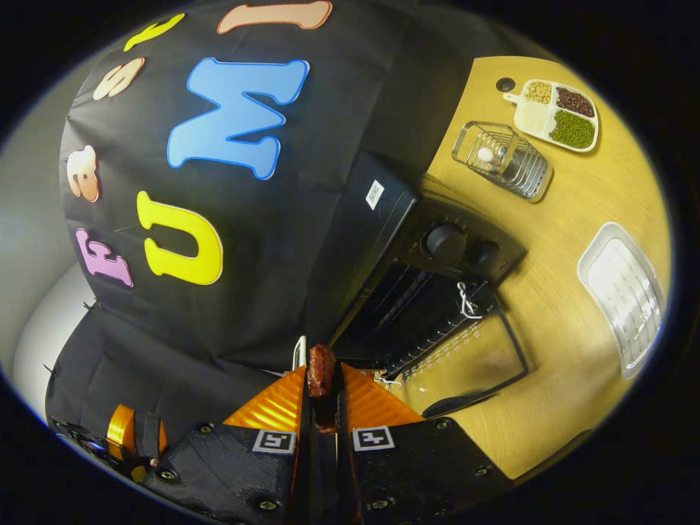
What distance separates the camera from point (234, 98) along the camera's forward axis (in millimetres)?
338

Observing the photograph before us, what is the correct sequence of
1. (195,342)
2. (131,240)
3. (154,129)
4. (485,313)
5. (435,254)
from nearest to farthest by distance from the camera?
(435,254) → (485,313) → (154,129) → (131,240) → (195,342)

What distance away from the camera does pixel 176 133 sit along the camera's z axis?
355mm

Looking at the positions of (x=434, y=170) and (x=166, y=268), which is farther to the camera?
(x=166, y=268)

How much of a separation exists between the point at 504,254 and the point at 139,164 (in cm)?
79.3

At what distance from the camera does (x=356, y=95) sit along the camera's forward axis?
0.363 m

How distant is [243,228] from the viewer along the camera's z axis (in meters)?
0.532

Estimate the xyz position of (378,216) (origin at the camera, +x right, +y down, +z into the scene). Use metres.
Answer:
(0.031, -0.054, 0.240)

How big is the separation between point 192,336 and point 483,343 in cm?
94.2

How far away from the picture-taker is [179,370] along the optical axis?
2.220ft

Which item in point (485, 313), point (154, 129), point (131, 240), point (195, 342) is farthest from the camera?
point (195, 342)

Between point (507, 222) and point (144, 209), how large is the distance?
825 millimetres

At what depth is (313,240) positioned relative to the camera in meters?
0.566

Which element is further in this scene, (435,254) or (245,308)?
(245,308)

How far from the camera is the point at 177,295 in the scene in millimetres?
631

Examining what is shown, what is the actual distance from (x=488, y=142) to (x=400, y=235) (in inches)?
9.37

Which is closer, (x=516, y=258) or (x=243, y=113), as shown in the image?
(x=516, y=258)

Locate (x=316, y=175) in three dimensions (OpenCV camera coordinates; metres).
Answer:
(-0.067, -0.216, 0.472)

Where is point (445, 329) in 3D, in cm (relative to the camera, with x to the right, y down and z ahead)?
(13.3, 10.2, 28.7)

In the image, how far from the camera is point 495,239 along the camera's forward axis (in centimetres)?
21.1

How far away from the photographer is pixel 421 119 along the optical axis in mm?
395

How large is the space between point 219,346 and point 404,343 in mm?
748

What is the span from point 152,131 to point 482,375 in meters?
0.871
